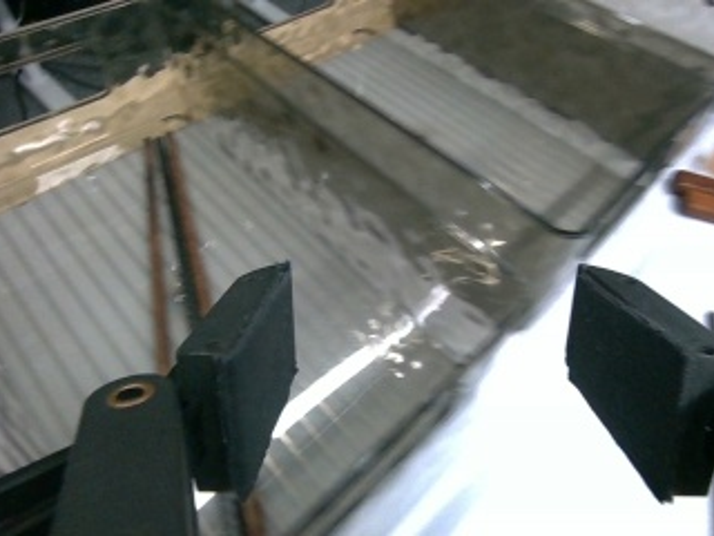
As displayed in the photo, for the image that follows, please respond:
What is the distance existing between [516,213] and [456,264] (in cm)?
4.6

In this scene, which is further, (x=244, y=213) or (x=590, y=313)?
(x=244, y=213)

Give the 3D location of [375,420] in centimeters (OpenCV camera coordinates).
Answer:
(0.8, 6.6, 21.0)

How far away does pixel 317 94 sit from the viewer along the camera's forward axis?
0.748 feet

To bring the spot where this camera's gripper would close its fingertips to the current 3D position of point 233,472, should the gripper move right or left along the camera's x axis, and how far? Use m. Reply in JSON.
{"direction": "left", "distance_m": 0.036}

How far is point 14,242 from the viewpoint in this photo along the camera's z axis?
0.853 ft

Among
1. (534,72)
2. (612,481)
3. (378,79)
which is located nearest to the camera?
(612,481)

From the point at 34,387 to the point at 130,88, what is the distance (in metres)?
0.17

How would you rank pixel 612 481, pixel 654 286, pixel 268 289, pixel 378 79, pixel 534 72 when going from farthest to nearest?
pixel 378 79
pixel 534 72
pixel 654 286
pixel 612 481
pixel 268 289

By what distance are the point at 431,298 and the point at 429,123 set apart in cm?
14.1

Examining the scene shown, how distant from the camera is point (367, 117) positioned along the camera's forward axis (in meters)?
0.22

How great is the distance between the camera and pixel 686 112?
26.7 centimetres

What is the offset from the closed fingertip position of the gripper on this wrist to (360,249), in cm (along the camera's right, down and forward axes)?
(-1.6, -1.7, 12.6)

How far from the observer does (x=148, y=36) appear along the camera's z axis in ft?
0.91

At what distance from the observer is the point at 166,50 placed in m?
0.29

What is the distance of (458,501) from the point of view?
19.3 centimetres

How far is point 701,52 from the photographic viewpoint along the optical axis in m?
0.25

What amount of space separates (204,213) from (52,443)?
0.13 meters

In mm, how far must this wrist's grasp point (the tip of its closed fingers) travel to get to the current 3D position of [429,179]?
106

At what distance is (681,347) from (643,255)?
237 mm

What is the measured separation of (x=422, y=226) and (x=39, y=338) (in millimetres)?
181

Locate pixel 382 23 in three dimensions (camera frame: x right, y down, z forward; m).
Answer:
(0.021, -0.199, 0.392)

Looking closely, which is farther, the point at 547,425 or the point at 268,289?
the point at 547,425

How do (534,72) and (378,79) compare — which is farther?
(378,79)

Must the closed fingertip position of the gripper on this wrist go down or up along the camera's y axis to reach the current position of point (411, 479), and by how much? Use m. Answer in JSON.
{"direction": "down", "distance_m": 0.079}

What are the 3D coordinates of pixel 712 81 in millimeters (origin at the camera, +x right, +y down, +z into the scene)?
(195, -102, 251)

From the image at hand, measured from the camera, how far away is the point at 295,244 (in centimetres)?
26.2
